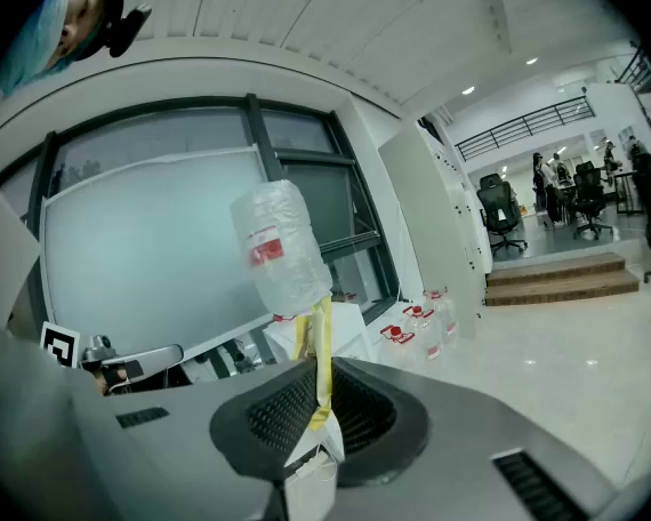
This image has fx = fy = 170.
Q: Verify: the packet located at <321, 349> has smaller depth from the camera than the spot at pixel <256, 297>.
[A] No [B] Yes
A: B
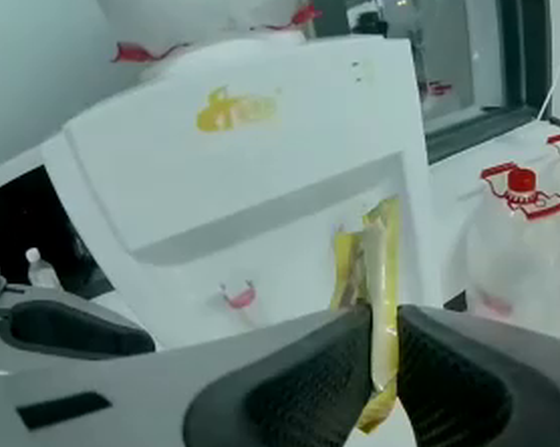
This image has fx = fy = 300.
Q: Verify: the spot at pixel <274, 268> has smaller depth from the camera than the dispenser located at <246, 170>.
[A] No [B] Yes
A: A
